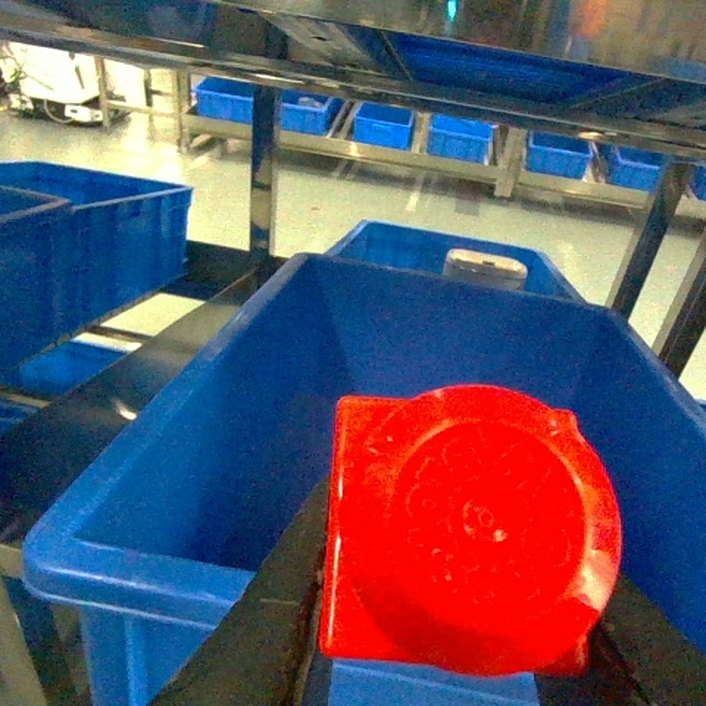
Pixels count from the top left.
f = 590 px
(1) How wide do my fingers need to spread to hold the red block @ [466, 530] (inches)?
Solution: ~1.3 in
